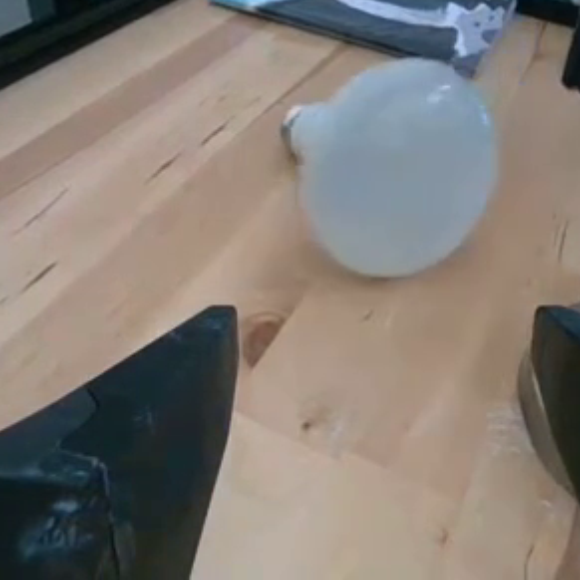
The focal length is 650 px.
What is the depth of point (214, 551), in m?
0.193
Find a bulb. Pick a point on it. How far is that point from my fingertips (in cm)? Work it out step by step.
Where the fingertips would meet: pixel (392, 340), depth ≈ 11.0 cm
Bulb: pixel (391, 144), depth ≈ 25.9 cm
Forward = object depth - fingertip depth = 25.9 - 11.0 = 14.9 cm
Right of the fingertips ≈ 1.4 cm
Down from the fingertips ≈ -5.2 cm
Distance = √(forward² + right² + down²) = √(14.9² + 1.4² + (-5.2)²) = 15.8 cm
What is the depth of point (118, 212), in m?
0.306
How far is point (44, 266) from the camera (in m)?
0.275
